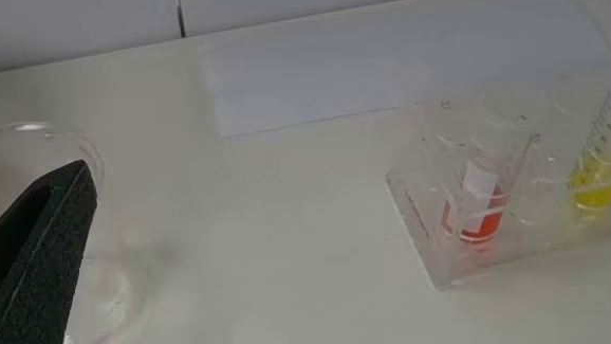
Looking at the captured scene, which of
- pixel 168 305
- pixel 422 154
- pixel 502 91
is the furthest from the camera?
pixel 502 91

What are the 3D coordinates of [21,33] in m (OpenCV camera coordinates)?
(-0.203, -0.099, 0.493)

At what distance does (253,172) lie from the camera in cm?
44.3

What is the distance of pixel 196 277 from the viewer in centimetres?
39.4

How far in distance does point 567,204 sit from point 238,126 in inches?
8.52

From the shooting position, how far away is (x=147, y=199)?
43.0 cm

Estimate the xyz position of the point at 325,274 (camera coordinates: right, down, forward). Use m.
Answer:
(0.012, 0.060, 0.396)

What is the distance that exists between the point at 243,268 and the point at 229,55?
18.1 centimetres

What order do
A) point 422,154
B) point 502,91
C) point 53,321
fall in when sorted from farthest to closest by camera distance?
point 502,91, point 422,154, point 53,321

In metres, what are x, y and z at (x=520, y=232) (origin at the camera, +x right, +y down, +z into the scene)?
(0.126, 0.036, 0.396)

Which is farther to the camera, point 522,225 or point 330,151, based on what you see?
point 330,151

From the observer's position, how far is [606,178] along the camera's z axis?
0.37 meters

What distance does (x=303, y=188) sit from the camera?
1.426ft

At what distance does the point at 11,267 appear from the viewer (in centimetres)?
9.0

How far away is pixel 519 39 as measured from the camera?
0.52 metres

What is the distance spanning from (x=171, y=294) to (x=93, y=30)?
0.23m

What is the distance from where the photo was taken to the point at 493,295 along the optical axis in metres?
0.39

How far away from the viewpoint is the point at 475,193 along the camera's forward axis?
33.8 cm

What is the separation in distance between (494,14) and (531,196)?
0.666 feet

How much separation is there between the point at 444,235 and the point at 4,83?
0.33 metres

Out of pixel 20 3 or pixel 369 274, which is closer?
pixel 369 274

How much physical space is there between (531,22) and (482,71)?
7.2 cm
